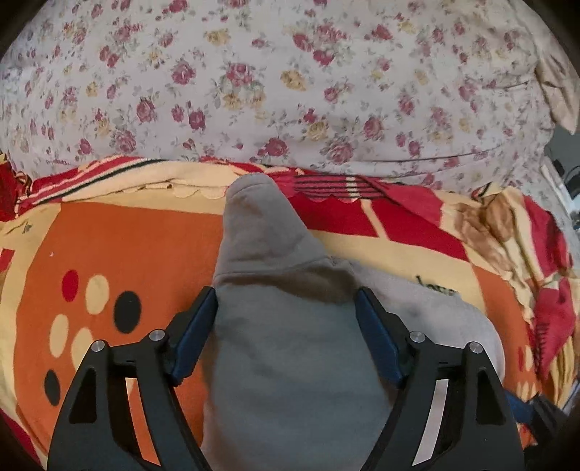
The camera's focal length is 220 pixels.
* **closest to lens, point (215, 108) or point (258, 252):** Point (258, 252)
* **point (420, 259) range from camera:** 202 mm
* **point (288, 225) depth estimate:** 132 mm
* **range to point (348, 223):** 222 mm
